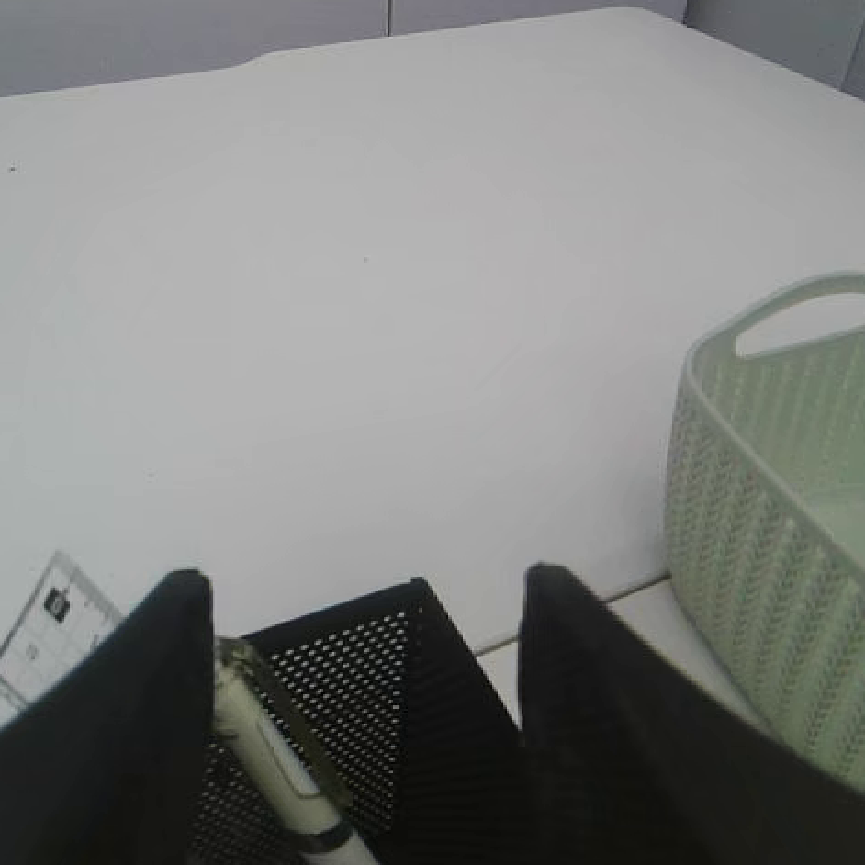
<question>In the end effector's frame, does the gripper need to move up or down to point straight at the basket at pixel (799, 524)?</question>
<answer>down</answer>
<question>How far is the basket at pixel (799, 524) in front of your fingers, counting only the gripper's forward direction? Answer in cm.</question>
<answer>10.9 cm</answer>
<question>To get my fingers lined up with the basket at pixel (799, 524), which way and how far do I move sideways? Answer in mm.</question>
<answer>114 mm to the right</answer>
